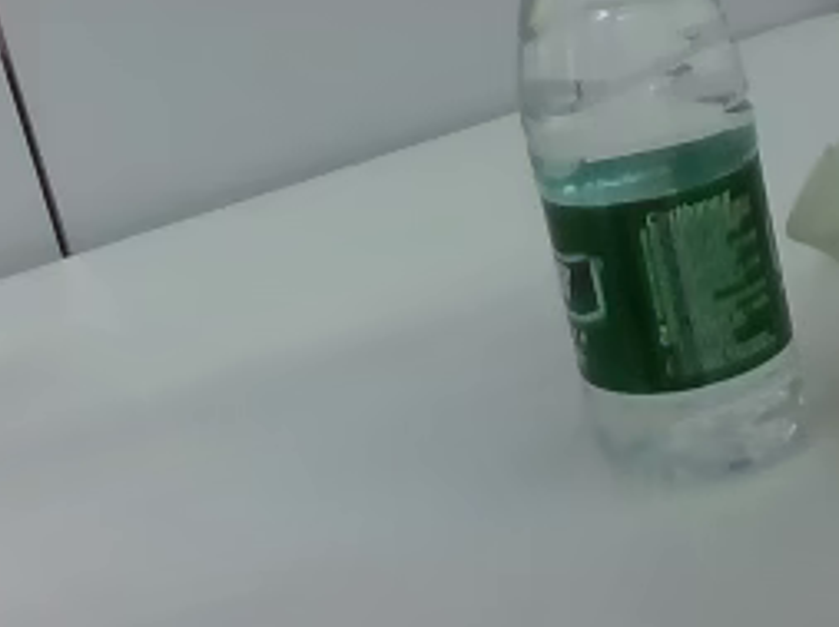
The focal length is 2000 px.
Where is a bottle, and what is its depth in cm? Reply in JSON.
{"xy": [638, 107], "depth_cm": 50.6}
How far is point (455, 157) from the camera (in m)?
0.893
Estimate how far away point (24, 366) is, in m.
0.753
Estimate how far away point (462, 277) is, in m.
0.740
